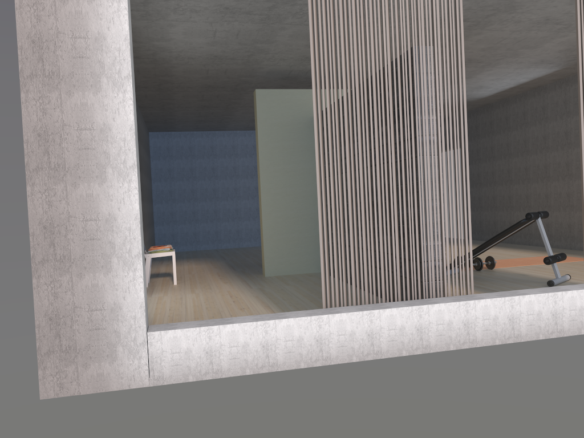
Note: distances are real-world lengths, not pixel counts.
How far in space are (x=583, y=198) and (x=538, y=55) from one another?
3.75 meters

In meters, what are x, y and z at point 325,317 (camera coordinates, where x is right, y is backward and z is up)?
(0.20, -3.10, -0.60)

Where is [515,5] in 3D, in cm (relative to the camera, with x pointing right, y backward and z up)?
(217, -491, 207)

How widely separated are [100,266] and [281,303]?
2.37 metres

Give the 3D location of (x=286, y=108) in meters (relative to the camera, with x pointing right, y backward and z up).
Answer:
(-0.08, -6.84, 1.50)

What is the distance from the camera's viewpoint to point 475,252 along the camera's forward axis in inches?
224

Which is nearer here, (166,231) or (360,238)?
(360,238)

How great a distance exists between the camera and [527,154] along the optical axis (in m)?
9.08

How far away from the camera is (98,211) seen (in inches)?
110

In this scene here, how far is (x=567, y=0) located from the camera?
15.8 ft

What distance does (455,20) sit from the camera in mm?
3524

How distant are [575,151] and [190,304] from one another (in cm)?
651

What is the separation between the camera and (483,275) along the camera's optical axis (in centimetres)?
602

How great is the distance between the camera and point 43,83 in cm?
273

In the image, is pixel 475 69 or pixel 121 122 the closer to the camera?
pixel 121 122

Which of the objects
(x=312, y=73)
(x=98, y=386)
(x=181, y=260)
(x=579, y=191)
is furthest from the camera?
(x=181, y=260)

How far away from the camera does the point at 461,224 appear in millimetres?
3520

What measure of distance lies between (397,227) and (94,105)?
2037 mm

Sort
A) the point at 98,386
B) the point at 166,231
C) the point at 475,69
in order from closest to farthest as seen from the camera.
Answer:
the point at 98,386
the point at 475,69
the point at 166,231

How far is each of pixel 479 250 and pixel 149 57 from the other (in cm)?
442

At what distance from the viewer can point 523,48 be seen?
6.36 metres

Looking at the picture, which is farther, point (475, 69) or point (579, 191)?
point (579, 191)

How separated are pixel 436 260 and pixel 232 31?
325 cm
